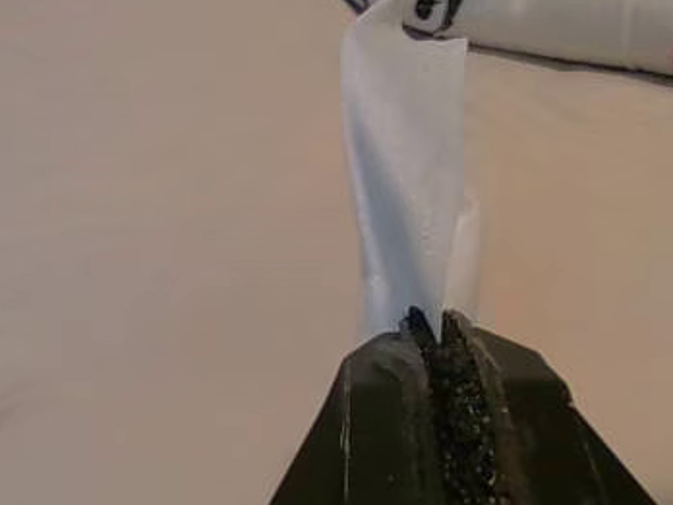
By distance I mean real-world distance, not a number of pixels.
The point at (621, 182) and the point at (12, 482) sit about 12 inches from each other.
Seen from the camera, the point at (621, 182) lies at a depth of 16 inches.
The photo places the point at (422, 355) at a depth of 3 inches.
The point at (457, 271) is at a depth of 4 inches.
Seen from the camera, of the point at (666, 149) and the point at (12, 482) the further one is the point at (666, 149).
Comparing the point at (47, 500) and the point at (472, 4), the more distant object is the point at (472, 4).
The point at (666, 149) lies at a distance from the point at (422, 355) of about 16 inches.
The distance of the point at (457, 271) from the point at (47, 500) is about 7 inches.
